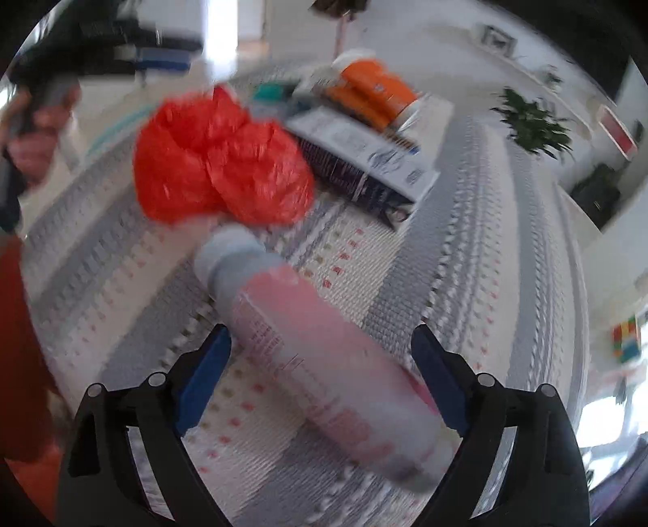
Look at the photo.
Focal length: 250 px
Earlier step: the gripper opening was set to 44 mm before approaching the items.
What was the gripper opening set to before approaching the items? 44 mm
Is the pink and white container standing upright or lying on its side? It is lying on its side.
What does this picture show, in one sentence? A gripper is held over a surface with a patterned striped cloth, where several household items lie, while a hand holds another device at the left.
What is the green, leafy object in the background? A plant
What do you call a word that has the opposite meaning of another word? An antonym
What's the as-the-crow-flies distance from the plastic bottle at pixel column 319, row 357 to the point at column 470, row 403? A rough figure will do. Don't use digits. Six centimetres.
